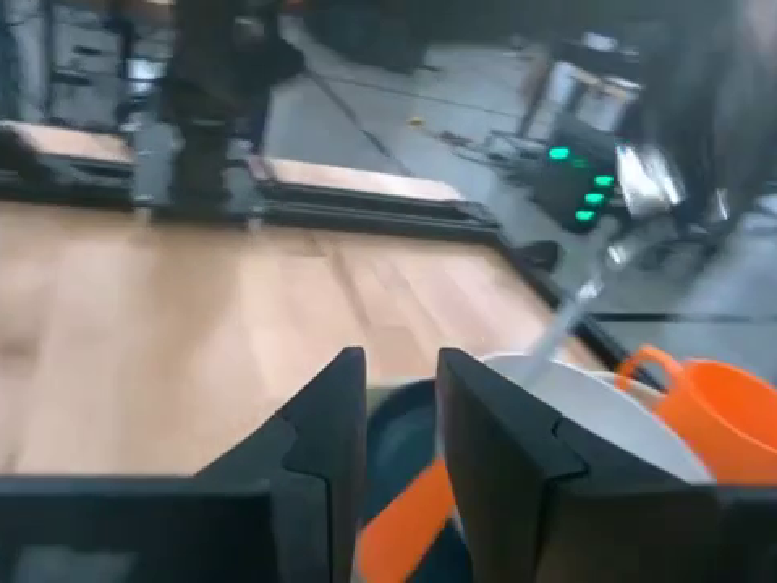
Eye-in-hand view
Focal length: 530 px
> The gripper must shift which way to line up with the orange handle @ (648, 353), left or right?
right
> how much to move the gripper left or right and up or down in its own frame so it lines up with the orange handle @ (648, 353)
right 8.2 in, down 4.9 in
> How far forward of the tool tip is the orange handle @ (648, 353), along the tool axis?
9.8 in
